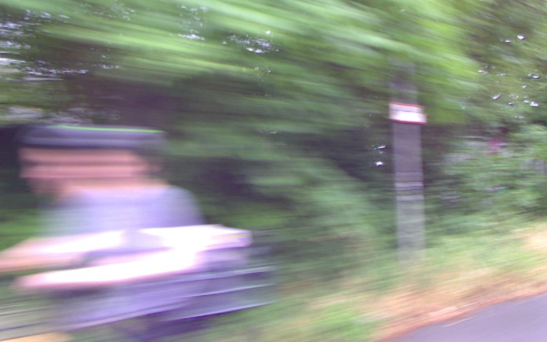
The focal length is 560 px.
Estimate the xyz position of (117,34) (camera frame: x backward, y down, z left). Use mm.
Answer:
(-3409, -805, 962)

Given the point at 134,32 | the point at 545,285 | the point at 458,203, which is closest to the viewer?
the point at 134,32

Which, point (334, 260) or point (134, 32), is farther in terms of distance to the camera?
point (334, 260)

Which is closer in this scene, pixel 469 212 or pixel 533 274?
pixel 533 274

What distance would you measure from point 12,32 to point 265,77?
91.9 inches

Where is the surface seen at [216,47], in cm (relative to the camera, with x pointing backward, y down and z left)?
(-420, -89, 43)

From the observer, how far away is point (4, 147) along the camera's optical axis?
6.08 m

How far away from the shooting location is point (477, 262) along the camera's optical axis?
7.31m

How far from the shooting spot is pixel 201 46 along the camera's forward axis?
3.45m

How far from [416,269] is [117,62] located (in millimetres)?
4381

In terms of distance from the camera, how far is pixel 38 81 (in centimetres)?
507

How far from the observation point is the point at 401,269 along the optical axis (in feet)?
21.2

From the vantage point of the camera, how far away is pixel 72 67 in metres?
4.39

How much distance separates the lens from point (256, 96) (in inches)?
221

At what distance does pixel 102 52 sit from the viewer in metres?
3.88

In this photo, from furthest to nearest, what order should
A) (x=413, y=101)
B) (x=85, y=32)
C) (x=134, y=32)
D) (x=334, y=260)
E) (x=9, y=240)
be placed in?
(x=413, y=101) → (x=334, y=260) → (x=9, y=240) → (x=134, y=32) → (x=85, y=32)

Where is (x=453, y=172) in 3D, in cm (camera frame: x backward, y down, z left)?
(-915, 3, -287)

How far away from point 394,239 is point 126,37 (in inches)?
220

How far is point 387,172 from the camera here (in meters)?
8.74

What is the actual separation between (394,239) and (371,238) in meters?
0.99

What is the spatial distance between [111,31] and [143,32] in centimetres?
21

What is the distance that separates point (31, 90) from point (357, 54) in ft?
8.96

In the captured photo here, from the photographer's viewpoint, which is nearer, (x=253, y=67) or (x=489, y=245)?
(x=253, y=67)
